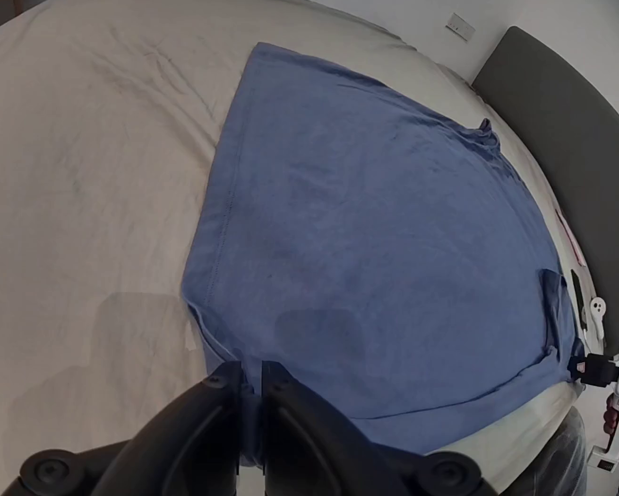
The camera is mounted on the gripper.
(1) Need to know if the surface at (178, 19) is further from the camera than the surface at (131, 345). (yes/no)
Solution: yes
(2) Distance from camera: which is greater, the surface at (123, 215) or the surface at (278, 84)?
Solution: the surface at (278, 84)
(3) need distance the surface at (34, 259) to the surface at (131, 345)
Report lengths in cm.
Solution: around 8.5 centimeters
(4) Distance between the surface at (391, 176) and the surface at (123, 215) please
Report lengths in cm.
Solution: around 25.1 centimeters
(5) Report the depth value at the surface at (344, 300). Report lengths in cm.
Solution: around 18.4 centimeters
(6) The surface at (178, 19) from the surface at (344, 300), distance in cm?
Solution: around 54.4 centimeters
